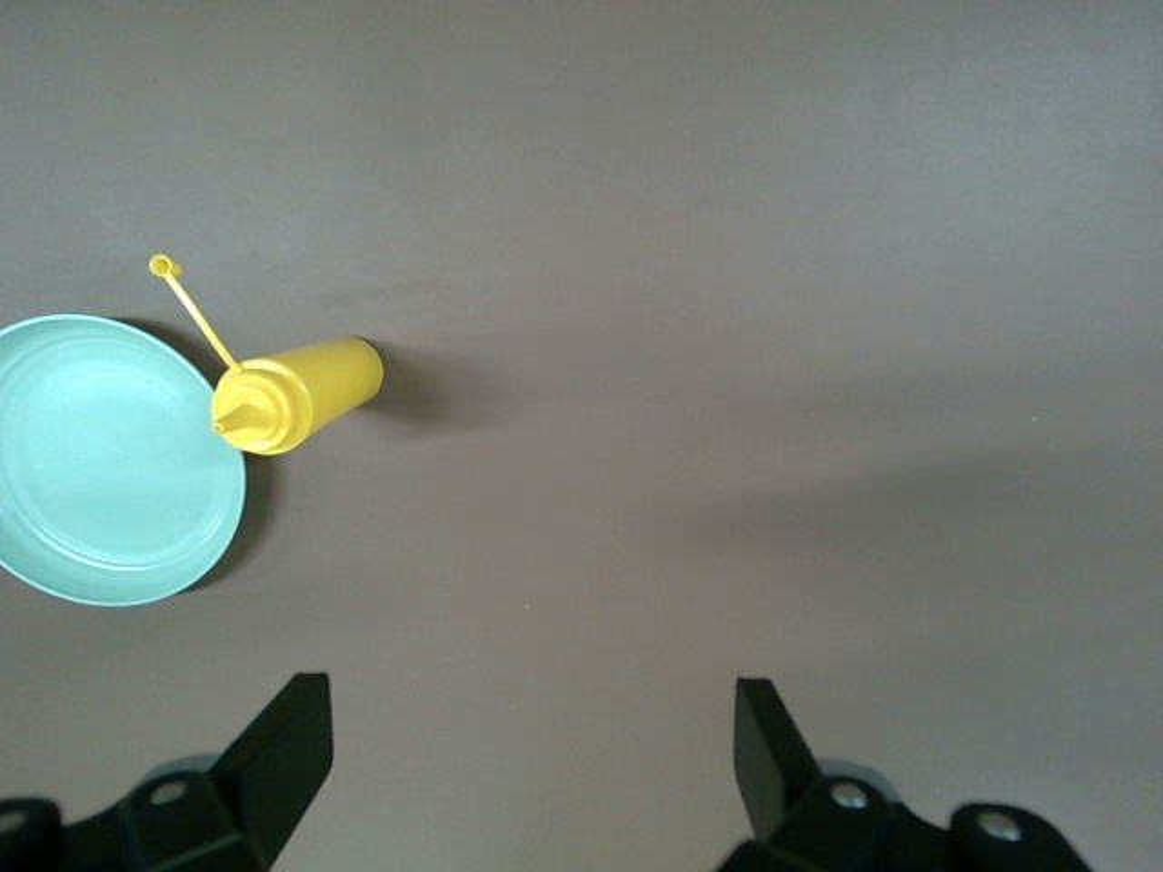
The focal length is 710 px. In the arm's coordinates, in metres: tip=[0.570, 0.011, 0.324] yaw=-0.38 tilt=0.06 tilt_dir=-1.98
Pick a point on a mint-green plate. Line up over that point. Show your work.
Mint-green plate: at (122, 491)
Where the gripper would land: (565, 441)
Error right in the image ≈ -0.307 m
Error up in the image ≈ -0.029 m
Image right, in the arm's axes = (cos(yaw), sin(yaw)) = (cos(-0.38), sin(-0.38)) = (0.929, -0.371)
Image up, in the arm's axes = (-sin(yaw), cos(yaw)) = (0.371, 0.929)
Move = error right * image right + error up * image up = -0.307 * (0.929, -0.371) + (-0.029) * (0.371, 0.929) = (-0.296, 0.087) m
Goal = tip + move = (0.570, 0.011) + (-0.296, 0.087) = (0.274, 0.098) m
Distance to move = sqrt((-0.296)^2 + 0.087^2) = 0.309 m
Lined up before the move (within 0.02 m)? 0.309 >= 0.02, so no
